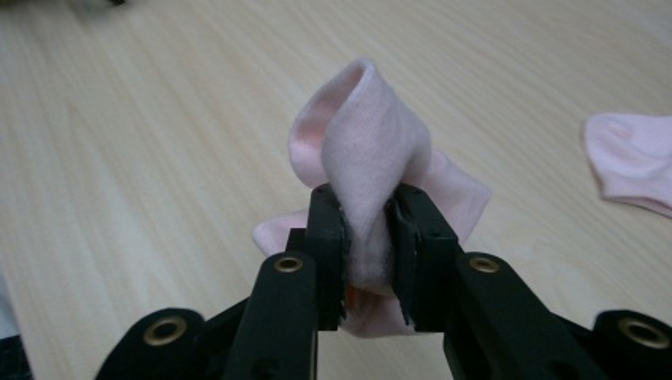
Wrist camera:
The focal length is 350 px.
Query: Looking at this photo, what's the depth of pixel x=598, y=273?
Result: About 19.9 centimeters.
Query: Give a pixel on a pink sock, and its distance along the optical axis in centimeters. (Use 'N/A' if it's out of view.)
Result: x=373, y=149, 8.0 centimeters
